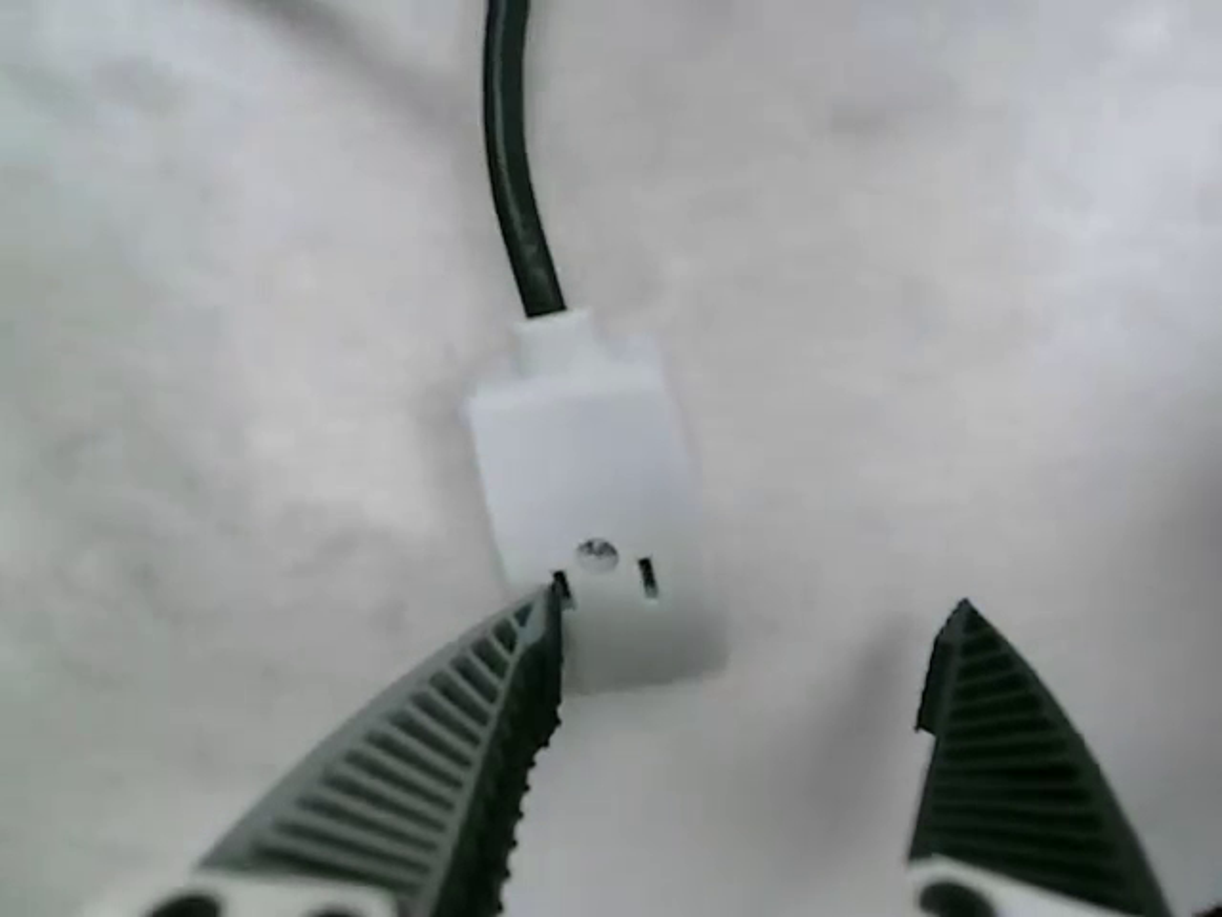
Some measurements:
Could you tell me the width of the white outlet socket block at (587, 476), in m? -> 0.031
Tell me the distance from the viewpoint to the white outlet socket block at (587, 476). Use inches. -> 5.1
